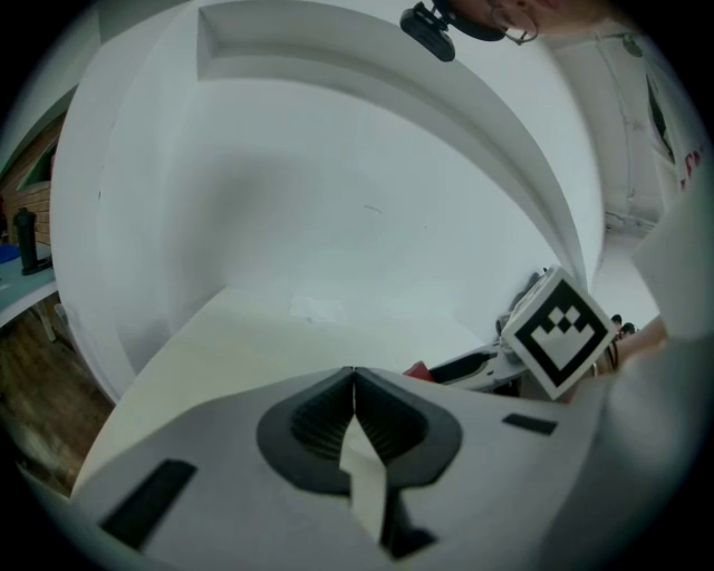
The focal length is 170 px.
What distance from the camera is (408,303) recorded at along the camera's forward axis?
544 millimetres

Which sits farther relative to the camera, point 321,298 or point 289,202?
point 321,298

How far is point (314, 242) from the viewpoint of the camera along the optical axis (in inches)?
15.91

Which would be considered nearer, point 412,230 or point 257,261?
point 257,261

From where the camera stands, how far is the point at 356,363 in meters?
0.282

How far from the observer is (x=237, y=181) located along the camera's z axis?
307 mm

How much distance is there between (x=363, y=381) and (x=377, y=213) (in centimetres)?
41.3

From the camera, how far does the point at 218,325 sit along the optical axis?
25.4 cm

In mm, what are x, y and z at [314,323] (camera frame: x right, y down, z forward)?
(-94, 84, 354)

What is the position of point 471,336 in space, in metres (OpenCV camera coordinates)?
(0.381, 0.171, 0.488)

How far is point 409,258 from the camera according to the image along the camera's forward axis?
488mm

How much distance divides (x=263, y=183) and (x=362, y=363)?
1.449 ft

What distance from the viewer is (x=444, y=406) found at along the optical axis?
0.057m

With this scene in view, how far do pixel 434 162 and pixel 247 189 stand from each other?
51.3cm

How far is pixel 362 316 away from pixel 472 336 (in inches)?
15.30

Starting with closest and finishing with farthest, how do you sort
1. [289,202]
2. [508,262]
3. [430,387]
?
[430,387] < [289,202] < [508,262]

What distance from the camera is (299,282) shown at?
427 mm

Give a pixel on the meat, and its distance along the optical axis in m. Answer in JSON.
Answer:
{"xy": [416, 369], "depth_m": 0.190}
